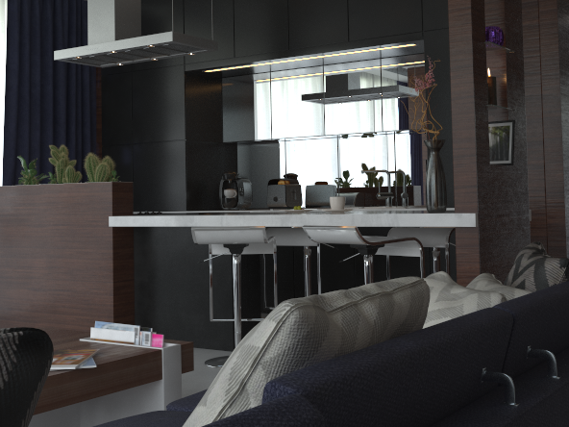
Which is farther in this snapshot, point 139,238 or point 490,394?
point 139,238

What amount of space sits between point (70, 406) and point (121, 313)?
201 cm

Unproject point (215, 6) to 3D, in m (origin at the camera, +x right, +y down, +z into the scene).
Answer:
(-0.53, -1.60, 6.48)

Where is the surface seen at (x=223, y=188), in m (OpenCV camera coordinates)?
(-0.49, -0.20, 6.77)

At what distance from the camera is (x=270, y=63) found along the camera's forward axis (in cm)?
639

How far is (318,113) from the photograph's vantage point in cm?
655

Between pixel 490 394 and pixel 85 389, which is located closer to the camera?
pixel 490 394

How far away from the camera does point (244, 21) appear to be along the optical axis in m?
6.33

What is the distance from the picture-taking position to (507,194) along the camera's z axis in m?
4.11

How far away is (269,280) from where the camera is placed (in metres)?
6.26

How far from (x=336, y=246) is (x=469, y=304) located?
4023mm

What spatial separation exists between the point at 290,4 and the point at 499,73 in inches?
92.0

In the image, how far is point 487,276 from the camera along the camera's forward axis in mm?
2436

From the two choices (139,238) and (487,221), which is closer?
(487,221)

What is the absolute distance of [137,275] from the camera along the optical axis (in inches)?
203

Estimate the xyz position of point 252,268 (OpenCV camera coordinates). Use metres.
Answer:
(-0.19, 0.32, 4.93)

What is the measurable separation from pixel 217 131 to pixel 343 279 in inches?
72.8

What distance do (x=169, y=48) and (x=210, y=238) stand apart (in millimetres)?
1609

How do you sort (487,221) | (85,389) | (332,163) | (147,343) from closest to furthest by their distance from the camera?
1. (85,389)
2. (147,343)
3. (487,221)
4. (332,163)

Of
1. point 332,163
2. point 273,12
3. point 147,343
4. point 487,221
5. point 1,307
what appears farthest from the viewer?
point 332,163

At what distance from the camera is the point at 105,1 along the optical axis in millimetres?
5476

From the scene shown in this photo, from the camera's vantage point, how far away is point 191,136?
674cm

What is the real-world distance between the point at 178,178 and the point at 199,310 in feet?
6.69
